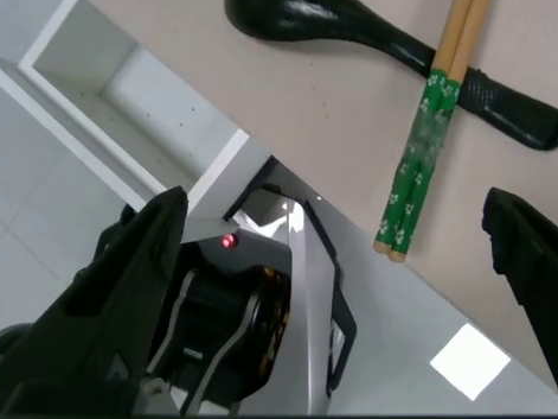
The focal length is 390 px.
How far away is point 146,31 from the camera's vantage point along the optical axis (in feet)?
0.677

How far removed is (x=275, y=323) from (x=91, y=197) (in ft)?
2.094

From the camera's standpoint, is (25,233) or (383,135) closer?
(383,135)

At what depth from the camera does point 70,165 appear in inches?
44.01

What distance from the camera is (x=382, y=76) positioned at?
0.590 feet

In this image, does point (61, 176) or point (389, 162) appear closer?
point (389, 162)

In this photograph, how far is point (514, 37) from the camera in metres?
0.167

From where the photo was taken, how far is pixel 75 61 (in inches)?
23.62

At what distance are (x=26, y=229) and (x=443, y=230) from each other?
1290mm

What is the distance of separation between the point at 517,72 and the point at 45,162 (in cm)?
123.5

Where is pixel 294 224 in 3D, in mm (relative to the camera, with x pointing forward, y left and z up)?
(742, -31, -30)

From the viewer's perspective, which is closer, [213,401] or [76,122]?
[76,122]

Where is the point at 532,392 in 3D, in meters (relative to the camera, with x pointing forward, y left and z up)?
(0.802, -0.558, -0.403)

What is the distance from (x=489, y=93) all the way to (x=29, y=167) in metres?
1.277

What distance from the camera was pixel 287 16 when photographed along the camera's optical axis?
6.53 inches

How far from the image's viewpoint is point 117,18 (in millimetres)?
212

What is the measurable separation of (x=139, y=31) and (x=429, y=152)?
6.35 inches

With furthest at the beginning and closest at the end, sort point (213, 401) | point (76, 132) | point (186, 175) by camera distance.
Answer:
1. point (213, 401)
2. point (186, 175)
3. point (76, 132)

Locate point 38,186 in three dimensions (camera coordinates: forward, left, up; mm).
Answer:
(1151, 681, 64)

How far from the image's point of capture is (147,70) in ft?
2.161

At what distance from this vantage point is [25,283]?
1.203m

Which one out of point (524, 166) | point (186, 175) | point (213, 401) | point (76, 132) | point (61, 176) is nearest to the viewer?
point (524, 166)

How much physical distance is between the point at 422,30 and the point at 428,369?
88.0cm
